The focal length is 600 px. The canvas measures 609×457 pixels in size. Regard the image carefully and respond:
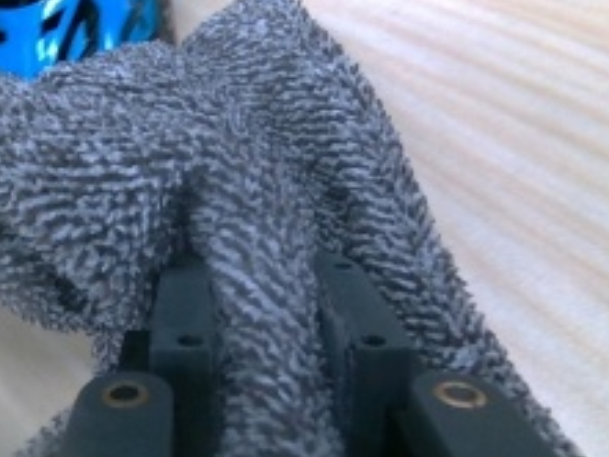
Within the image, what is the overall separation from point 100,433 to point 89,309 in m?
0.04

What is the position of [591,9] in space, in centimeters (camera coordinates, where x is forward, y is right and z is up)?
(15.6, 6.6, 5.1)

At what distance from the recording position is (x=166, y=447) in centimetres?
5.7

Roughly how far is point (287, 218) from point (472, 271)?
1.92 inches

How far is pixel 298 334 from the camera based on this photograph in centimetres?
8.2

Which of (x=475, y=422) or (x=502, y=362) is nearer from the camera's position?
(x=475, y=422)

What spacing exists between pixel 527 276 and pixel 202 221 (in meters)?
0.07

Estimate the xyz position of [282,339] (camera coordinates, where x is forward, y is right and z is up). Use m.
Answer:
(0.080, -0.003, -0.015)

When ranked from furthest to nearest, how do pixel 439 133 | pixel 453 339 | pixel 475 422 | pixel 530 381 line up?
pixel 439 133 > pixel 530 381 > pixel 453 339 > pixel 475 422

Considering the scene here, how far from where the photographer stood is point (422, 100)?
0.15 metres

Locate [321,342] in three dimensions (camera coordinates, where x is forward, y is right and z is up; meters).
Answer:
(0.083, 0.002, -0.016)

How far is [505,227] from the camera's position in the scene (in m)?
0.13

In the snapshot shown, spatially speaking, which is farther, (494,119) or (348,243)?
(494,119)

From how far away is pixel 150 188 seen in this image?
0.09 meters

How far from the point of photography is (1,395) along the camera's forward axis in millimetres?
116

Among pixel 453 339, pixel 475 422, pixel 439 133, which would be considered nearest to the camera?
pixel 475 422

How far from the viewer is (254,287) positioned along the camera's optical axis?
0.08 metres

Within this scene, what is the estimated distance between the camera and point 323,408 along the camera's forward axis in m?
0.08

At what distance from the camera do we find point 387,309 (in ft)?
0.27

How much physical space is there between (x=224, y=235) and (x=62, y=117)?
31mm

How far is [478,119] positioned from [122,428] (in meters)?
0.11

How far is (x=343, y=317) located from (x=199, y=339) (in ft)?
0.06

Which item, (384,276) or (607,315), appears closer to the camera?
(384,276)
